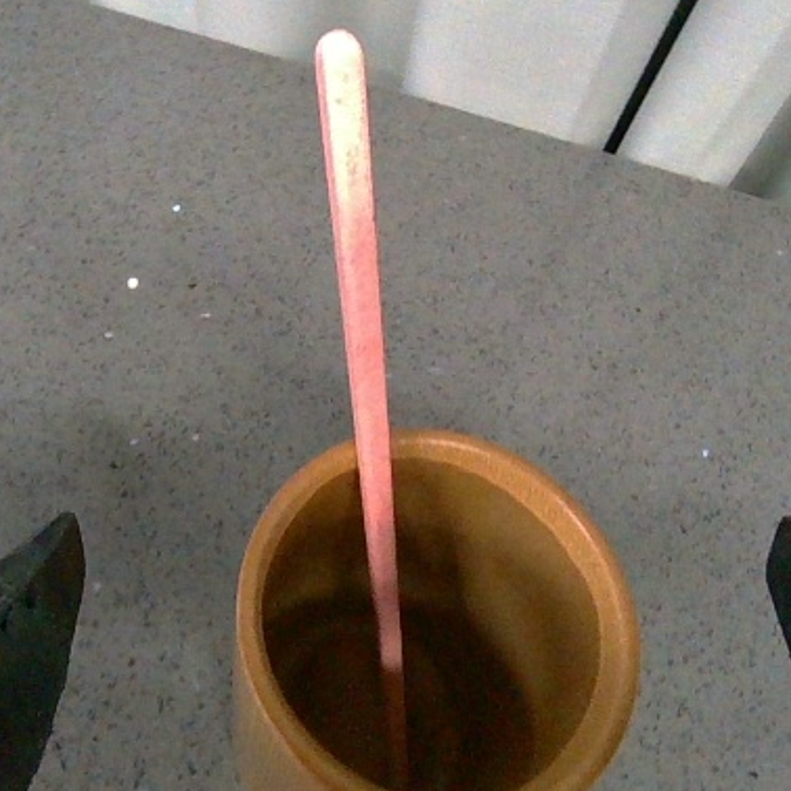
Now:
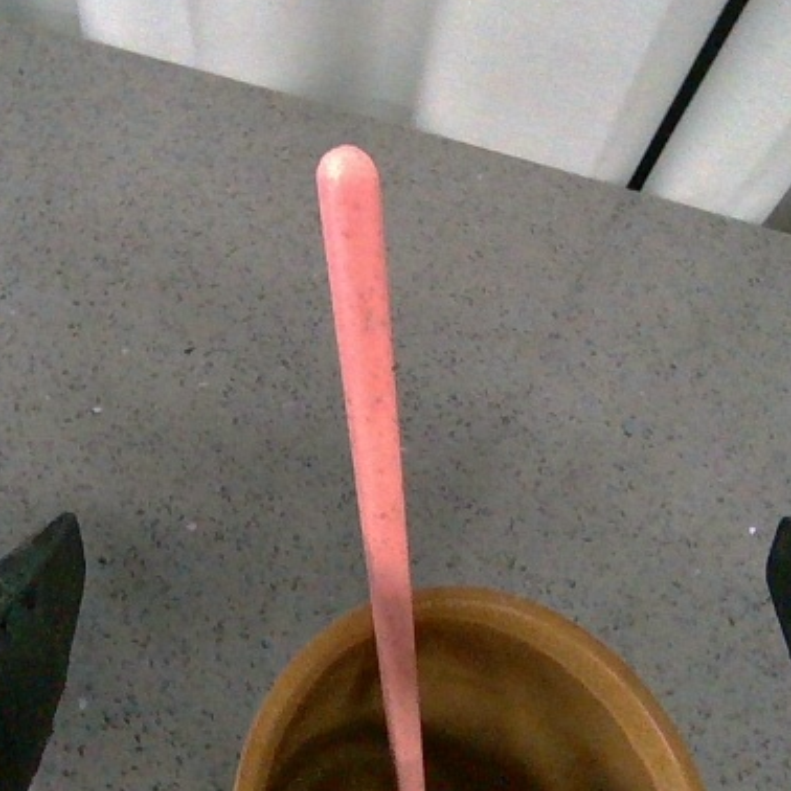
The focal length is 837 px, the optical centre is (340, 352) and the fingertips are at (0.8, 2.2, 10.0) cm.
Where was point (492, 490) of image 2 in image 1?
[469, 413]
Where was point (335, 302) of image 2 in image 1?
[327, 161]
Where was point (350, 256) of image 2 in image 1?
[340, 119]
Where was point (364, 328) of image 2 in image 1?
[349, 181]
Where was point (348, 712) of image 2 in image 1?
[335, 578]
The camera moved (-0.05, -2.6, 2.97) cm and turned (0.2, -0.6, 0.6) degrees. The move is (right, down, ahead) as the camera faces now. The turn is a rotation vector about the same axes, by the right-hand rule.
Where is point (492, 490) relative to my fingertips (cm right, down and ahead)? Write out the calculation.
Same point in image 1: (469, 413)
Lens distortion: small
Corrected for the turn = (469, 413) rotated by (-0.2, 0.6, -0.6) degrees = (479, 415)
Shift in y = 415 - 490 = -75 px
Pixels from centre = 415 - 352 = 63 px
Depth = (focal length * move down - pixels from centre * move ahead) / shift = (837 * (-2.6) - 63 * 2.97) / (-75) = (-2176.2 - 187.11) / (-75) = -2363.31 / (-75) = 31.5 cm
Right of the camera = (x - centre x) * depth / focal length = (492 - 340) * 31.5 / 837 = 5.7 cm
Down from the camera = (y - centre y) * depth / focal length = (490 - 352) * 31.5 / 837 = 5.2 cm
Offset = (right, down, depth) - fingertips = (5.7, 5.2, 31.5) - (0.8, 2.2, 10.0) = (4.9, 3.0, 21.5) cm
Is that point where the fingertips would close? no
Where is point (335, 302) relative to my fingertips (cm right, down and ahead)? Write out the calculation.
Same point in image 1: (327, 161)
Lens distortion: small
Corrected for the turn = (327, 161) rotated by (-0.2, 0.6, -0.6) degrees = (334, 164)
Shift in y = 164 - 302 = -138 px
Pixels from centre = 164 - 352 = -188 px
Depth = (focal length * move down - pixels from centre * move ahead) / shift = (837 * (-2.6) - (-188) * 2.97) / (-138) = (-2176.2 - (-558.36)) / (-138) = -1617.84 / (-138) = 11.7 cm
Right of the camera = (x - centre x) * depth / focal length = (335 - 340) * 11.7 / 837 = -0.1 cm
Down from the camera = (y - centre y) * depth / focal length = (302 - 352) * 11.7 / 837 = -0.7 cm
Offset = (right, down, depth) - fingertips = (-0.1, -0.7, 11.7) - (0.8, 2.2, 10.0) = (-0.9, -2.9, 1.7) cm
Is that point where the fingertips would close? no
